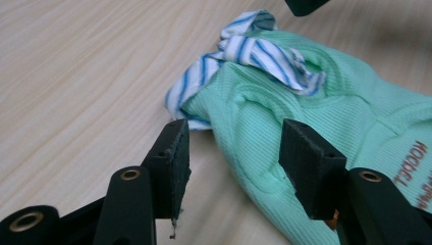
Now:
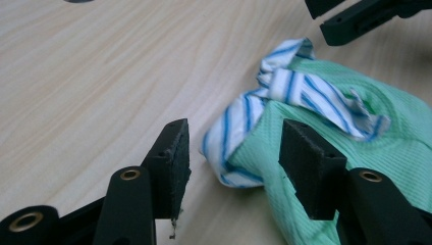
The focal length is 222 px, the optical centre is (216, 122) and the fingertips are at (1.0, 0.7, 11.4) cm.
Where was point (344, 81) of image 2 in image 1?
[296, 46]
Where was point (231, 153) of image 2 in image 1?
[185, 100]
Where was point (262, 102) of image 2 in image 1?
[218, 63]
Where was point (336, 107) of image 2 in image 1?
[280, 65]
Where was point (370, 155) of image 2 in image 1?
[315, 109]
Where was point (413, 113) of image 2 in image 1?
[356, 74]
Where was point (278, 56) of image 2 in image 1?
[236, 25]
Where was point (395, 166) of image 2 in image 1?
[336, 118]
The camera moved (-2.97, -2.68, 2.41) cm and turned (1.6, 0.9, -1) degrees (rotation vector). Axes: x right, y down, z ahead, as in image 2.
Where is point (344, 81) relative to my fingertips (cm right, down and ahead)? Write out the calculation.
In image 1: (296, 46)
Lens distortion: small
Without the rotation = (296, 46) rotated by (-1.6, -0.9, 1) degrees = (293, 55)
Parallax in x = 293 - 344 = -51 px
Pixels from centre = 293 - 216 = 77 px
Depth = (focal length · move right - pixels from centre · move ahead) / parallax = (222 · (-2.97) - 77 · 2.41) / (-51) = (-659.34 - 185.57) / (-51) = -844.91 / (-51) = 16.6 cm
Right of the camera = (x - centre x) · depth / focal length = (344 - 216) · 16.6 / 222 = 9.6 cm
Down from the camera = (y - centre y) · depth / focal length = (81 - 122) · 16.6 / 222 = -3.1 cm
From the fingertips = (right, down, depth) - fingertips = (9.6, -3.1, 16.6) - (1.0, 0.7, 11.4) = (8.6, -3.8, 5.2) cm
Would the fingertips close on that exact spot? no
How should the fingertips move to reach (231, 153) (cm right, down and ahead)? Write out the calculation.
In image 1: (185, 100)
Lens distortion: small
Without the rotation = (185, 100) rotated by (-1.6, -0.9, 1) degrees = (182, 106)
Parallax in x = 182 - 231 = -49 px
Pixels from centre = 182 - 216 = -34 px
Depth = (focal length · move right - pixels from centre · move ahead) / parallax = (222 · (-2.97) - (-34) · 2.41) / (-49) = (-659.34 - (-81.94)) / (-49) = -577.4 / (-49) = 11.8 cm
Right of the camera = (x - centre x) · depth / focal length = (231 - 216) · 11.8 / 222 = 0.8 cm
Down from the camera = (y - centre y) · depth / focal length = (153 - 122) · 11.8 / 222 = 1.6 cm
From the fingertips = (right, down, depth) - fingertips = (0.8, 1.6, 11.8) - (1.0, 0.7, 11.4) = (-0.2, 0.9, 0.4) cm
Would the fingertips close on that exact spot? yes
